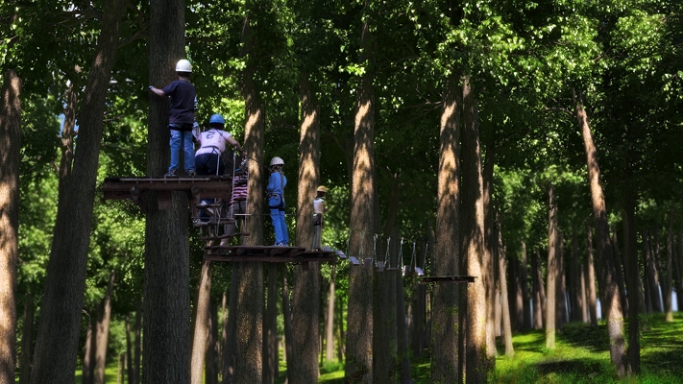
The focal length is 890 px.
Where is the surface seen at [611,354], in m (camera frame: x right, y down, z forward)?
(8.11, 4.89, 26.69)

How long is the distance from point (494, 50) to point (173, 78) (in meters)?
10.2

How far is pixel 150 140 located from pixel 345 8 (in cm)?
1319

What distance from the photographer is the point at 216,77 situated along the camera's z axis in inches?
882

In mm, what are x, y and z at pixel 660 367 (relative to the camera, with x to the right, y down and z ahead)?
(10879, 5980, 30281)

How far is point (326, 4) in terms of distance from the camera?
26531 mm

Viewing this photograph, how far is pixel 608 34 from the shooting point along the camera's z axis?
27.9 m

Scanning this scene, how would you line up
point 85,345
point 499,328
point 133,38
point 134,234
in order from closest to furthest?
point 133,38 → point 134,234 → point 499,328 → point 85,345

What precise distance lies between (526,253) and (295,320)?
33814mm

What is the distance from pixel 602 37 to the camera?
28.5 metres

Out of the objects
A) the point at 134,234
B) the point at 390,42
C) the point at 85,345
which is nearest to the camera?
the point at 390,42

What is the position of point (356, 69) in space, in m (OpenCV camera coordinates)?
(0.38, -3.06, 22.16)

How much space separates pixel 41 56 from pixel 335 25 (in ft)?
33.5

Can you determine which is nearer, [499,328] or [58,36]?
[58,36]

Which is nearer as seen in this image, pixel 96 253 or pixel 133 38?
pixel 133 38

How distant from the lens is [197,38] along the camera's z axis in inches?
845

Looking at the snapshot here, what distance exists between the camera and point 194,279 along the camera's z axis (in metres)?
34.6

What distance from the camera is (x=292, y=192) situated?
31875 millimetres

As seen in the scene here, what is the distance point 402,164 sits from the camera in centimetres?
3241

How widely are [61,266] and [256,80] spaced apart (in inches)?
315

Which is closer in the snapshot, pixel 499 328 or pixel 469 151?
pixel 469 151

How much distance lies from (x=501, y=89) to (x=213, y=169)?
14019 millimetres

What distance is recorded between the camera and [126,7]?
19859mm
